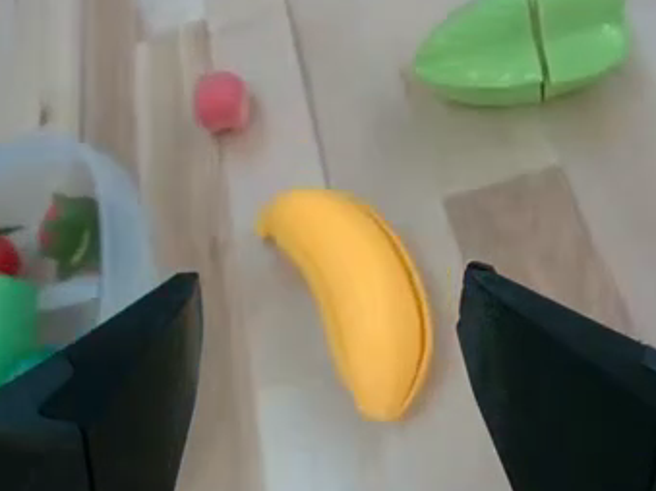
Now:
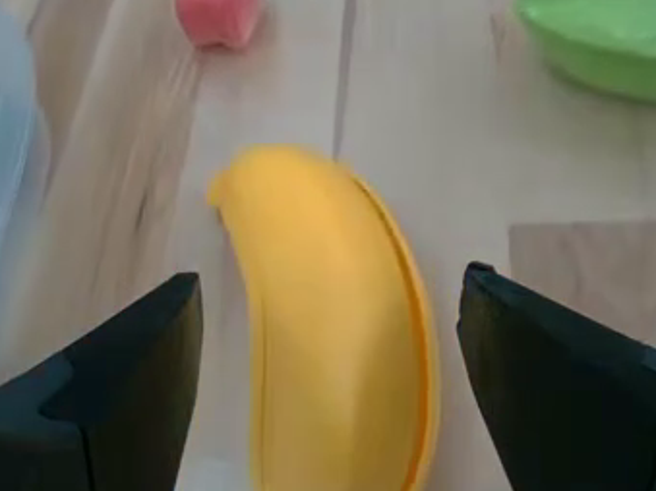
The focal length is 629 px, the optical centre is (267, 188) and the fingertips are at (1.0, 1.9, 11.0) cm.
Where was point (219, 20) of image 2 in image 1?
[228, 115]
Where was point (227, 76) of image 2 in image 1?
[240, 149]
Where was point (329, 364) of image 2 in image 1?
[366, 318]
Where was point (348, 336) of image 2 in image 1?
[375, 299]
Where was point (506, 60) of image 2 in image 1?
[413, 96]
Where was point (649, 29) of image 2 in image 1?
[488, 72]
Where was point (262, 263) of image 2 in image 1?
[313, 261]
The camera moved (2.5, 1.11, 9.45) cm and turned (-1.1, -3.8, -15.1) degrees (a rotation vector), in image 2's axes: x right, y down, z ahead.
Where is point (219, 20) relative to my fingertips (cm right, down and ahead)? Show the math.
Match in image 1: (228, 115)
Lens distortion: small
With the camera's turn undone = (228, 115) rotated by (1.1, 3.8, 15.1) degrees = (291, 101)
Disparity in y = 101 - 20 = 81 px
Pixels from centre = 101 - 188 = -87 px
Depth = (focal length * move down - pixels from centre * move ahead) / disparity = (629 * 1.11 - (-87) * 9.45) / 81 = (698.19 - (-822.15)) / 81 = 1520.34 / 81 = 18.8 cm
Right of the camera = (x - centre x) * depth / focal length = (219 - 267) * 18.8 / 629 = -1.4 cm
Down from the camera = (y - centre y) * depth / focal length = (20 - 188) * 18.8 / 629 = -5.0 cm
From the fingertips = (right, down, depth) - fingertips = (-1.4, -5.0, 18.8) - (1.0, 1.9, 11.0) = (-2.4, -6.9, 7.8) cm
Between the fingers? no
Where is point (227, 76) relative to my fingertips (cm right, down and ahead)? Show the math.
Match in image 1: (240, 149)
Lens distortion: small
With the camera's turn undone = (240, 149) rotated by (1.1, 3.8, 15.1) degrees = (294, 137)
Disparity in x = 294 - 227 = 67 px
Pixels from centre = 294 - 267 = 27 px
Depth = (focal length * move right - pixels from centre * move ahead) / disparity = (629 * 2.5 - 27 * 9.45) / 67 = (1572.5 - 255.15) / 67 = 1317.35 / 67 = 19.7 cm
Right of the camera = (x - centre x) * depth / focal length = (227 - 267) * 19.7 / 629 = -1.3 cm
Down from the camera = (y - centre y) * depth / focal length = (76 - 188) * 19.7 / 629 = -3.5 cm
From the fingertips = (right, down, depth) - fingertips = (-1.3, -3.5, 19.7) - (1.0, 1.9, 11.0) = (-2.3, -5.4, 8.7) cm
Between the fingers? no
